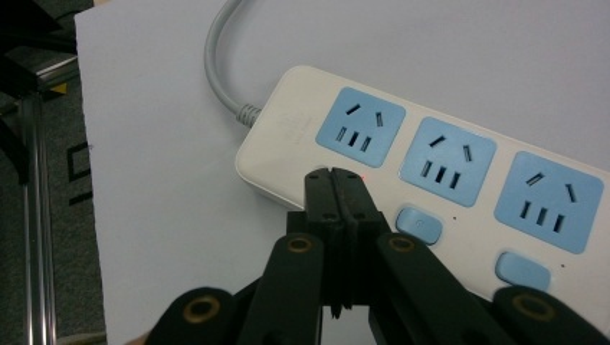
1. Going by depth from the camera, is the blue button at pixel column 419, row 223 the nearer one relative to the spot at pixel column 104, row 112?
yep
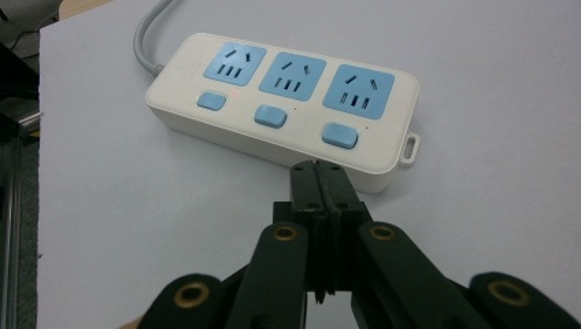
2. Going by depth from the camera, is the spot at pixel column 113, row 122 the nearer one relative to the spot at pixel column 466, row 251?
nope
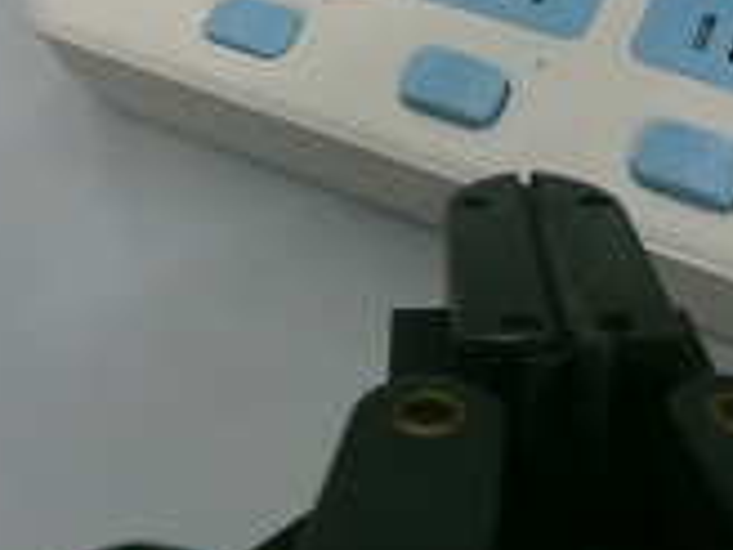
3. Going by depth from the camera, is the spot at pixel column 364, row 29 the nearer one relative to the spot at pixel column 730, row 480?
nope
